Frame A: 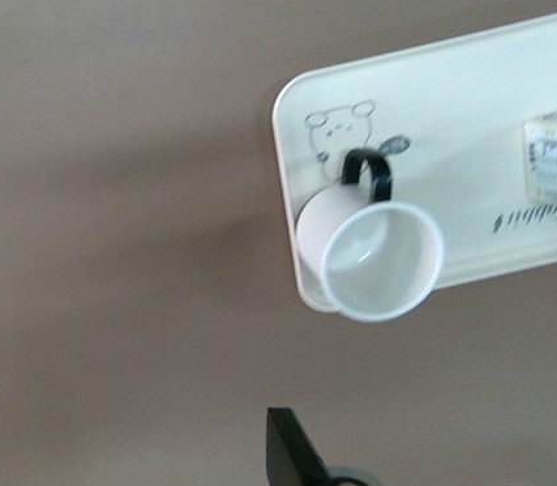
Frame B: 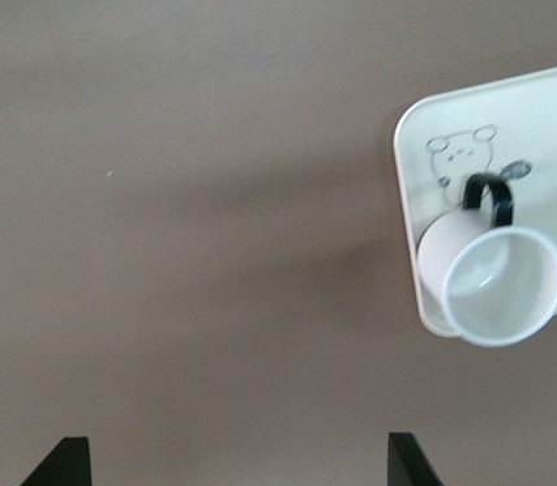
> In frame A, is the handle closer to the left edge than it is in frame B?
yes
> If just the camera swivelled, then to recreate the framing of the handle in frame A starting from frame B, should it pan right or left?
right
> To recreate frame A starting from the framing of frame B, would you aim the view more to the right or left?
right
